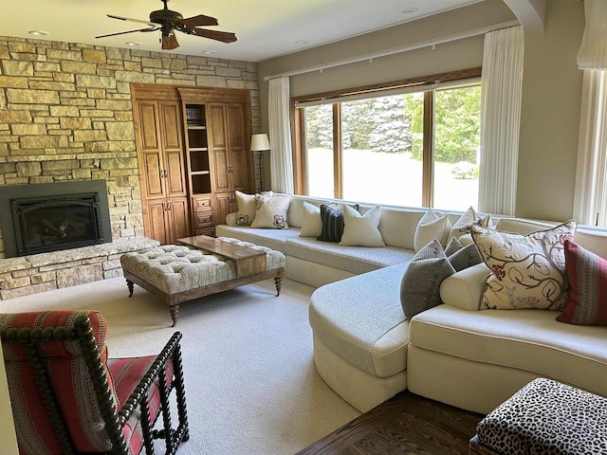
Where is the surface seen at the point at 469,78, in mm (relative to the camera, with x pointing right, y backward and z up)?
(1609, -4109, 1444)

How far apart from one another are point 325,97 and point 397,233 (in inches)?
89.6

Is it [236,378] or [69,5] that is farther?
[69,5]

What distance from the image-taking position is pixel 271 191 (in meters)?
6.17

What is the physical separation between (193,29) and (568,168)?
3114 mm

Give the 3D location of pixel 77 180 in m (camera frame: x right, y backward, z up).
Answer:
(-2.69, -5.06, 0.56)

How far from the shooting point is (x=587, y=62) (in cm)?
281

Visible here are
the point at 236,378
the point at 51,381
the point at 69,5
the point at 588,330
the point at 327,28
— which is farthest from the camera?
the point at 327,28

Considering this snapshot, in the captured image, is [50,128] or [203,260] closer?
[203,260]

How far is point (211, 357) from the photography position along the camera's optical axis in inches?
121

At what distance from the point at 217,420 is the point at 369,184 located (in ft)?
12.1

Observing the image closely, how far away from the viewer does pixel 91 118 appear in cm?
509

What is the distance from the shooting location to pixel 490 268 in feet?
7.64

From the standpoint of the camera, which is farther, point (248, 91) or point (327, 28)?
point (248, 91)

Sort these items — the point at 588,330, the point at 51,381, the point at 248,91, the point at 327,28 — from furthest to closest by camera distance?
the point at 248,91 → the point at 327,28 → the point at 588,330 → the point at 51,381

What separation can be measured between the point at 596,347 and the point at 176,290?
114 inches

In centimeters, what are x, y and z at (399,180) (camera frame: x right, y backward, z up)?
(113, -498, 55)

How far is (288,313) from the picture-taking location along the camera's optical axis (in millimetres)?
3861

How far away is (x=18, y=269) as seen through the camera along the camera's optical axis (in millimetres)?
4430

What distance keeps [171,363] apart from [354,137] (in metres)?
4.08

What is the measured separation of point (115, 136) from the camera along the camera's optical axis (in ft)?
17.3

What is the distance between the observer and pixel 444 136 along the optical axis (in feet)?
14.6

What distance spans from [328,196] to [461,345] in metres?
4.01
